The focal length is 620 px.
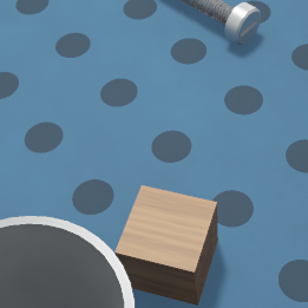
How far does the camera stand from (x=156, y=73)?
36.8 centimetres

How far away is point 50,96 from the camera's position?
0.366m

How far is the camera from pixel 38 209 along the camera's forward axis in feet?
1.049

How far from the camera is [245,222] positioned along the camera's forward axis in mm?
303

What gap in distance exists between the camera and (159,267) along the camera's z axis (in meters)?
0.258

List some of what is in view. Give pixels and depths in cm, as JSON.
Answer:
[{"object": "cube", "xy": [169, 243], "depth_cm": 26.1}, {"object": "bolt", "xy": [234, 18], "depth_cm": 36.0}]

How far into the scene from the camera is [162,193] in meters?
0.276
